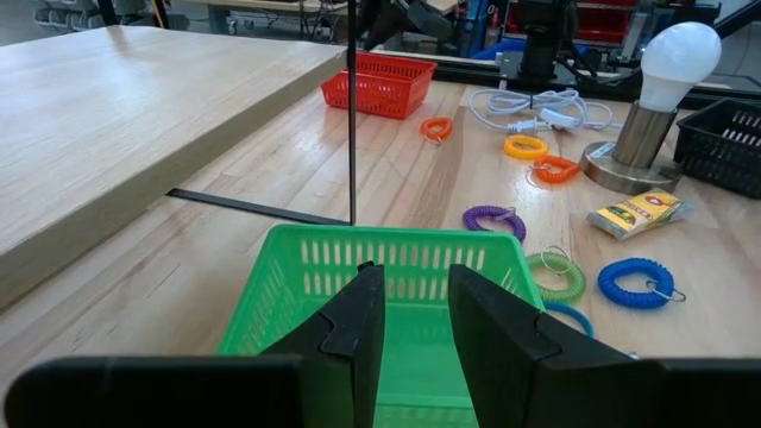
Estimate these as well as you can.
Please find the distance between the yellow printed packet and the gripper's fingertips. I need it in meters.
0.324
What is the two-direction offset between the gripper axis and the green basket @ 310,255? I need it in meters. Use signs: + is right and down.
[-0.058, 0.052]
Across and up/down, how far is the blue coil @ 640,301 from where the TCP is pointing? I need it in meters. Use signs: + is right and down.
[0.170, 0.091]
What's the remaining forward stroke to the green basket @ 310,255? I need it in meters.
0.129
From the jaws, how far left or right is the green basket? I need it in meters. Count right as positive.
-0.058
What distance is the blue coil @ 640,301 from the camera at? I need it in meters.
0.268
